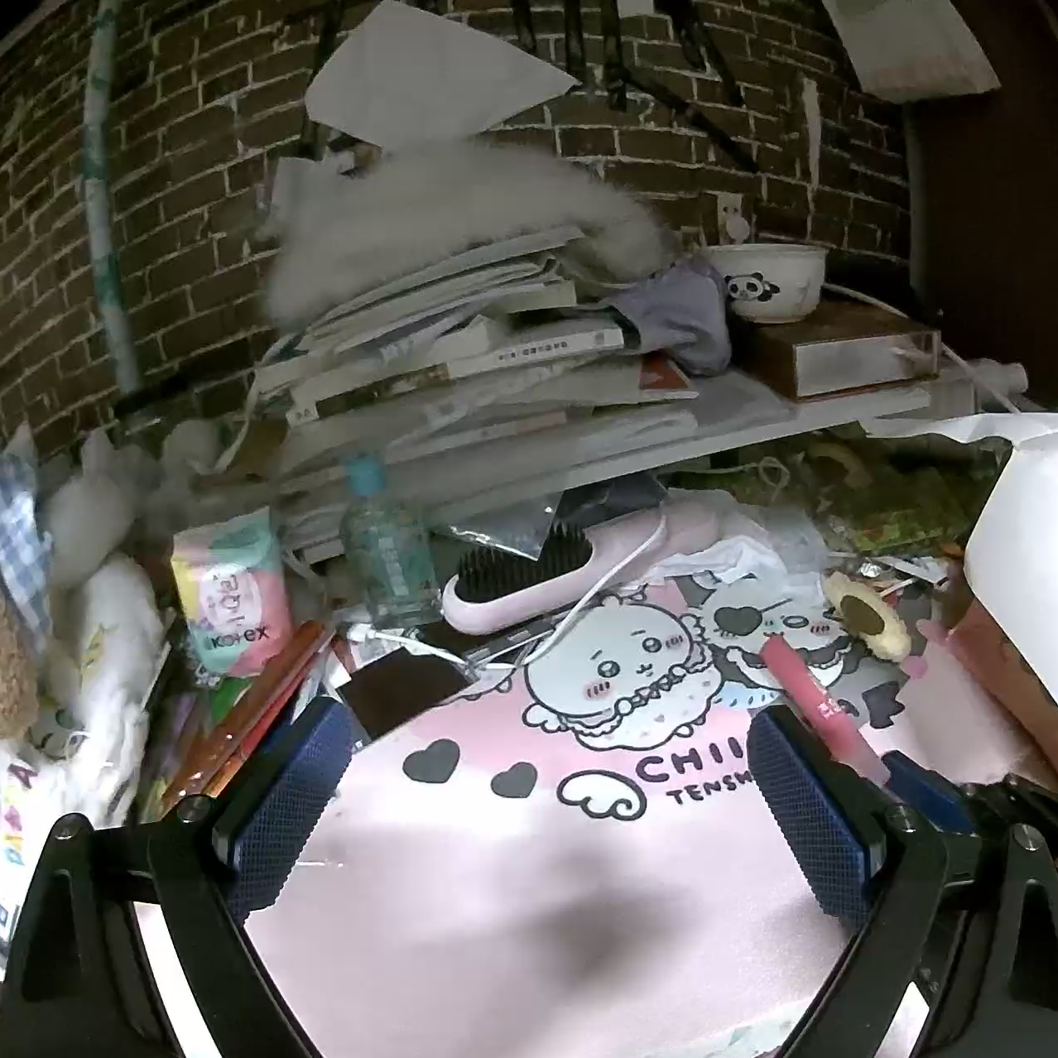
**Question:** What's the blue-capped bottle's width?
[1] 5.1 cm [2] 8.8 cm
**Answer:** [1] 5.1 cm

